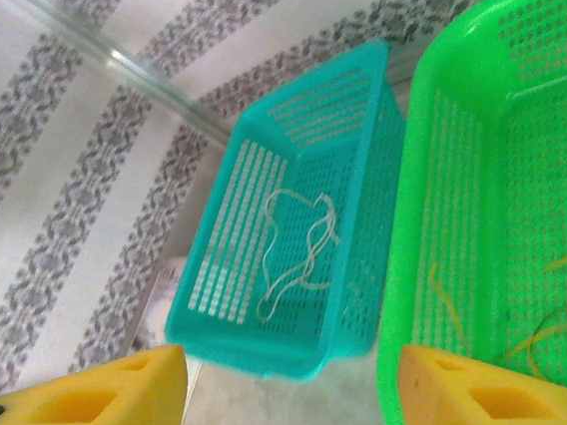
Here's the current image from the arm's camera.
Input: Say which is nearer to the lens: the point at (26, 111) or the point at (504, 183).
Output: the point at (504, 183)
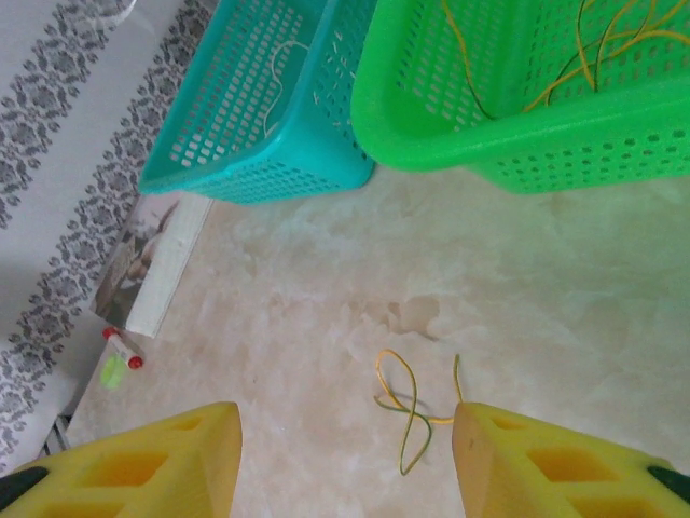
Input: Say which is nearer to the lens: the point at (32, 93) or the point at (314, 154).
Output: the point at (314, 154)
